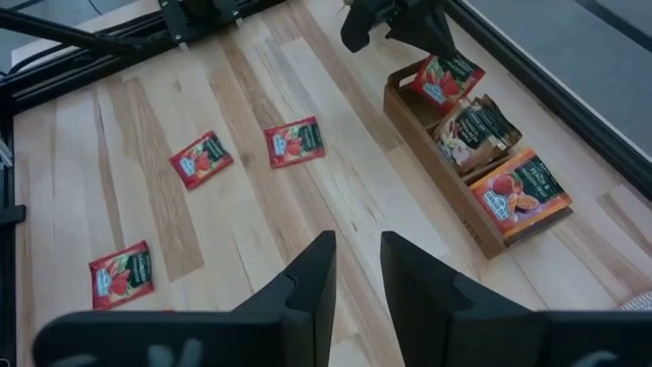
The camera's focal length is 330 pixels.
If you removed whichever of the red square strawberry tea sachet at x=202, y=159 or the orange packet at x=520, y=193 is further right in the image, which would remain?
The red square strawberry tea sachet
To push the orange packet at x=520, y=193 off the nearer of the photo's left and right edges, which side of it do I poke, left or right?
Left
